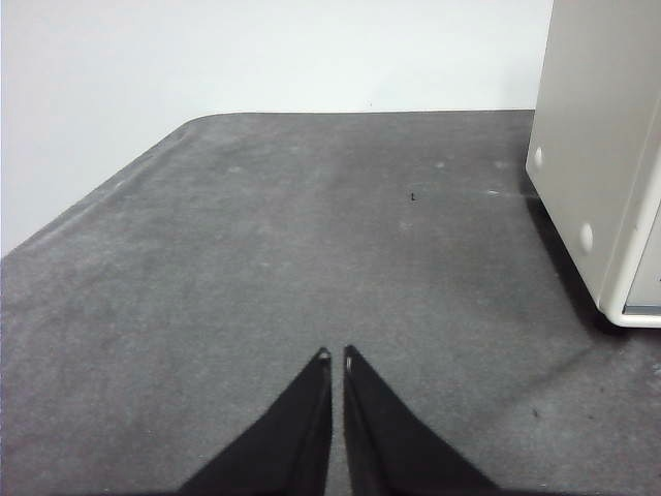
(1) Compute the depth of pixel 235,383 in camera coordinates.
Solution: Looks like 272 mm.
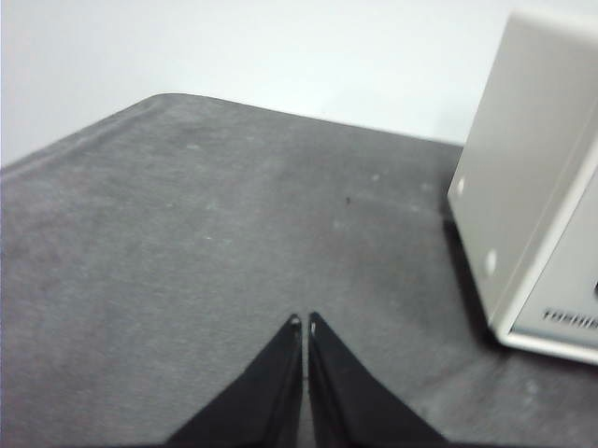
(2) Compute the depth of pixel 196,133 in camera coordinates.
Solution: Looks like 582 mm.
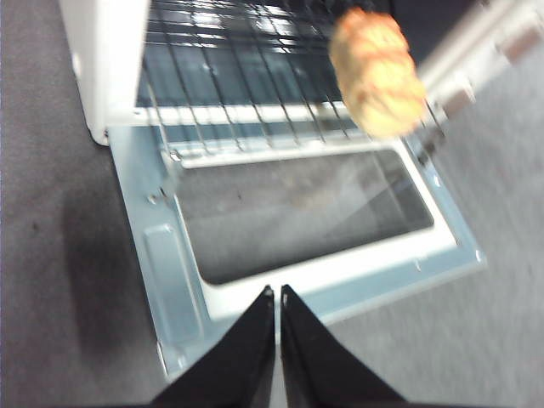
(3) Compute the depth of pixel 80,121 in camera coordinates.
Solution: Looks like 300 mm.
